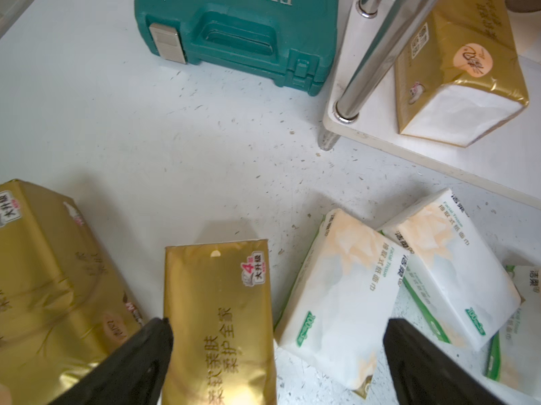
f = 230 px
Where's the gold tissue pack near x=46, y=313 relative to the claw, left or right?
left
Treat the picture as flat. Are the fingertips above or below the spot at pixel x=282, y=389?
above
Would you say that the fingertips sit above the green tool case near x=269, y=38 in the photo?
no
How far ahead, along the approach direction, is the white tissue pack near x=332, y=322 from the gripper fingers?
0.070 m
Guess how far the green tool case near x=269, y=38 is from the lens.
0.288 m
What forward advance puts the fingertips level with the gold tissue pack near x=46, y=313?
0.042 m
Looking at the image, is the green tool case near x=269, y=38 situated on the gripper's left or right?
left
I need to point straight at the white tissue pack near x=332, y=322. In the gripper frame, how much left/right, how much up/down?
right by 0.047 m / down by 0.091 m
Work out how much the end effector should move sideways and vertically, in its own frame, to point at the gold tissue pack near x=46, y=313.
left by 0.156 m / down by 0.043 m
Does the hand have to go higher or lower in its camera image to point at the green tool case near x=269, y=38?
up
